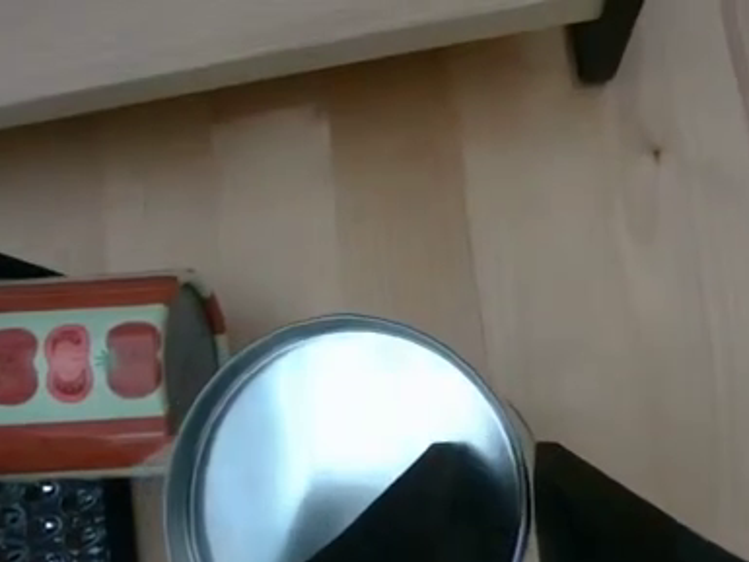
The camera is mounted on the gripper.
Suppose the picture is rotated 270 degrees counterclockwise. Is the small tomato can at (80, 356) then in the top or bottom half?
top
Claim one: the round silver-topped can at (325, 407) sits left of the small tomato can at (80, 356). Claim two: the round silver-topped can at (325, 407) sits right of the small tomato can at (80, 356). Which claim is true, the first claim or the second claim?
the second claim
